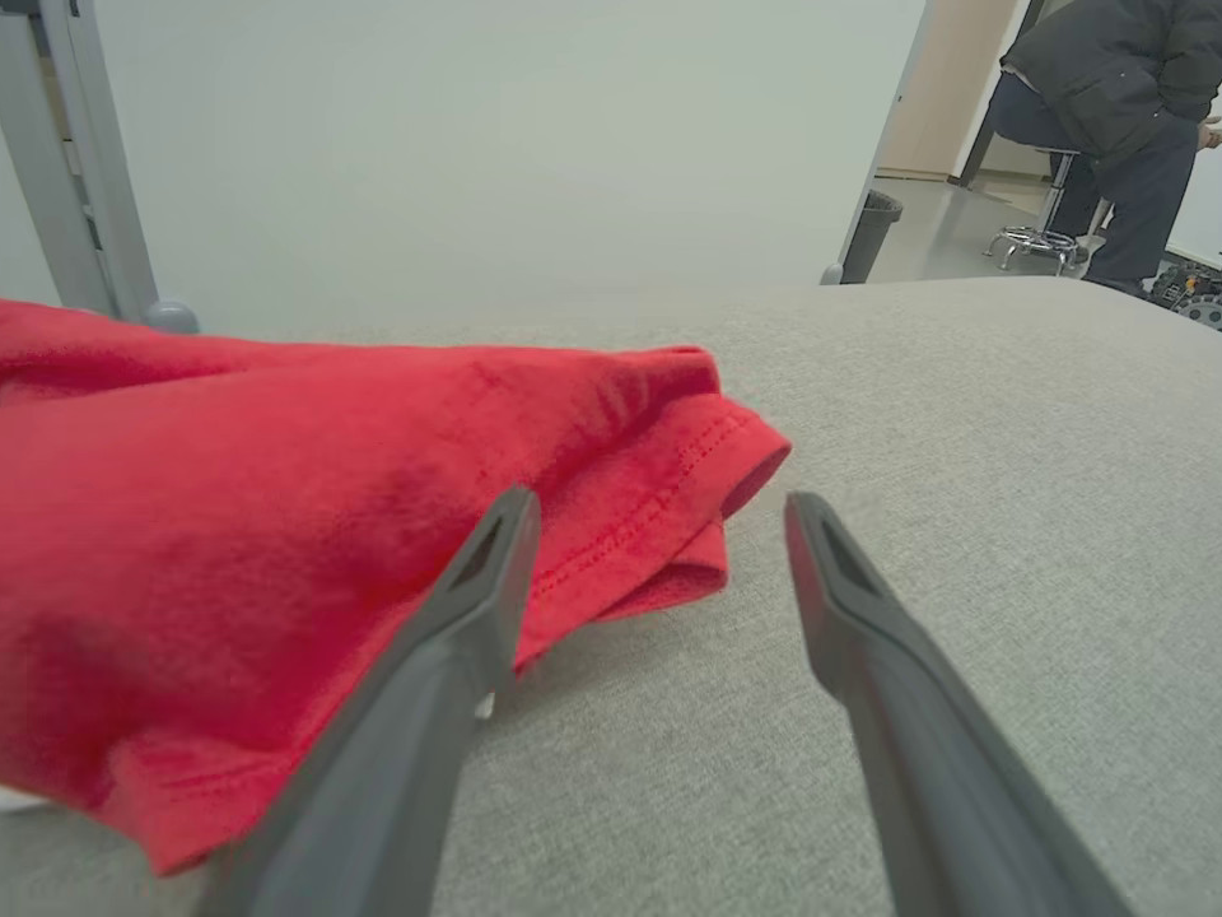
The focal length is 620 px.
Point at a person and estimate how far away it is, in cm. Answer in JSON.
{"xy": [1120, 77], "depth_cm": 174.1}
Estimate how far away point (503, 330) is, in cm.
36.4
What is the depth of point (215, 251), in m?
0.578
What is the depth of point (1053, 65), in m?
1.826
